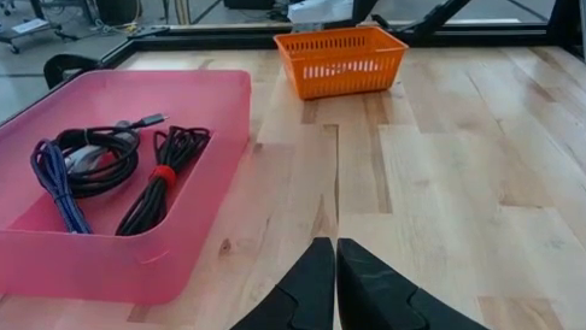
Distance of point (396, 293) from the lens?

Around 71 mm.

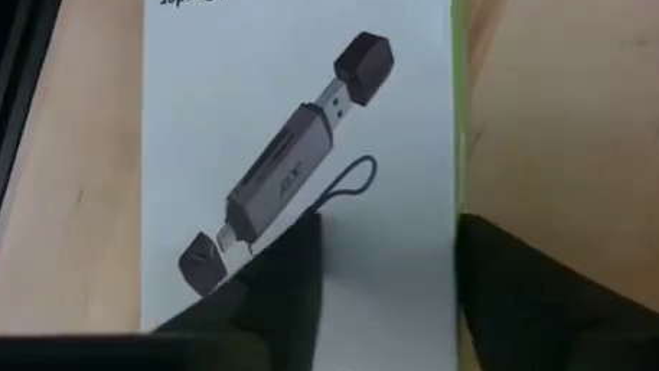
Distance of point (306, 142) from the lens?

Around 104 mm.

